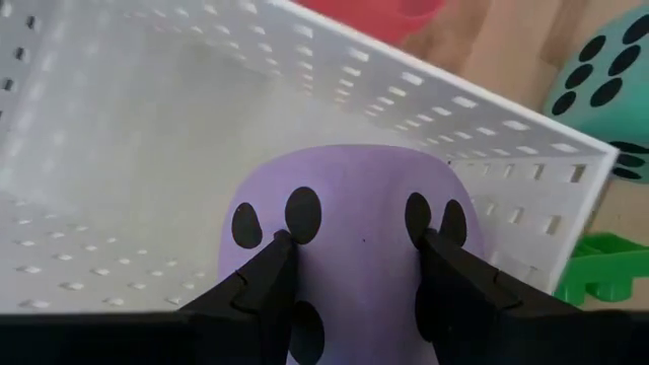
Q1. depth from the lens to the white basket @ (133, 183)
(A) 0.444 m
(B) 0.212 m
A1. (B) 0.212 m

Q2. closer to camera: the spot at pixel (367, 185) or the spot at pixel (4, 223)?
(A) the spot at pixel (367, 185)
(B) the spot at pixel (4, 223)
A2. (A) the spot at pixel (367, 185)

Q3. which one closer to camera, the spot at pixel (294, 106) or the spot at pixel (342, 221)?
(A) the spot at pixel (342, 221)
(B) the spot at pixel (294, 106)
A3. (A) the spot at pixel (342, 221)

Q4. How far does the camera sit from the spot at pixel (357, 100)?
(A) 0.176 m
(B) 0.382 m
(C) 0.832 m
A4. (A) 0.176 m

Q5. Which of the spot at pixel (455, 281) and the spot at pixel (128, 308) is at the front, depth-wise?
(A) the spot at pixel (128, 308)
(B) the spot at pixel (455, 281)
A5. (B) the spot at pixel (455, 281)

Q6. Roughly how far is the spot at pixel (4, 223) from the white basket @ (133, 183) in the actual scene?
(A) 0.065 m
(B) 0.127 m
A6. (A) 0.065 m

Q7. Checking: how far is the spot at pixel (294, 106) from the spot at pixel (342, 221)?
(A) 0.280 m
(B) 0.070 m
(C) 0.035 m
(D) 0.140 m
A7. (D) 0.140 m

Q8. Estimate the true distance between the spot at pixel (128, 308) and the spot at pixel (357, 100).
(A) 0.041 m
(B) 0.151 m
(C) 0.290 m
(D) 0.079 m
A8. (B) 0.151 m

